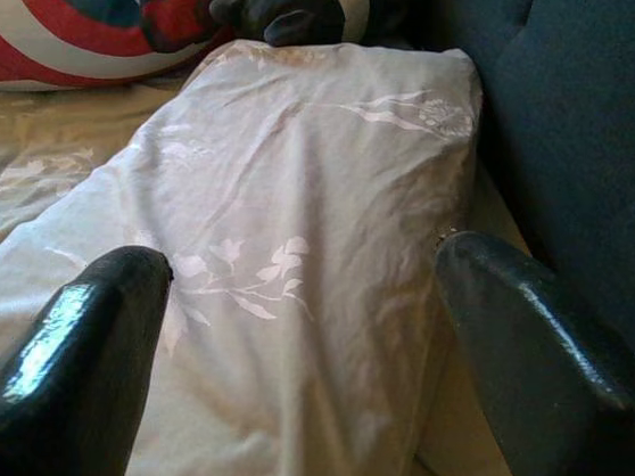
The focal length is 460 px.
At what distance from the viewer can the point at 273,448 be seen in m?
0.230

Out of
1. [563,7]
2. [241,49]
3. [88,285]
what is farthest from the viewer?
[241,49]

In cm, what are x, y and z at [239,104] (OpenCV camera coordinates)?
(-8.7, -14.7, 50.8)

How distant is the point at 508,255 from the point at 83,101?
0.774 m

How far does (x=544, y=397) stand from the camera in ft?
0.225

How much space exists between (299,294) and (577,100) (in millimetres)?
296

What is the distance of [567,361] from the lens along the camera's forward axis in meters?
0.064

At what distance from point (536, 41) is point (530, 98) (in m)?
0.052

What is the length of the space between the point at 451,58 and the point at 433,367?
0.379 metres

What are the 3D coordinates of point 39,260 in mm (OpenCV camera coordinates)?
(-213, 17, 345)

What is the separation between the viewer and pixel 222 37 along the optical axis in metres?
0.704

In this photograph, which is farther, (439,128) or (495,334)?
(439,128)

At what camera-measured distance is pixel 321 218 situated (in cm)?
34.8

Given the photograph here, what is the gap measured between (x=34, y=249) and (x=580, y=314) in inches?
15.28

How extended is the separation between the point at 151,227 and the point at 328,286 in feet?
0.513

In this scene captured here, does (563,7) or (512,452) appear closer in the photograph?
(512,452)

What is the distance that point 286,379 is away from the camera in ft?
0.814

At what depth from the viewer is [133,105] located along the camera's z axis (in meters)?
0.699

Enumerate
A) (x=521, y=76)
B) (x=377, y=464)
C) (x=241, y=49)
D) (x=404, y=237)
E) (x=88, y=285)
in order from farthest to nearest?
1. (x=241, y=49)
2. (x=521, y=76)
3. (x=404, y=237)
4. (x=377, y=464)
5. (x=88, y=285)

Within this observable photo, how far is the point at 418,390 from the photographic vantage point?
0.291m

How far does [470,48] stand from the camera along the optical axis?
0.580 m

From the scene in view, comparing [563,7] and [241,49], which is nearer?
[563,7]

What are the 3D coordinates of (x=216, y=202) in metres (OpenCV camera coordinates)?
(-0.084, -0.029, 0.382)
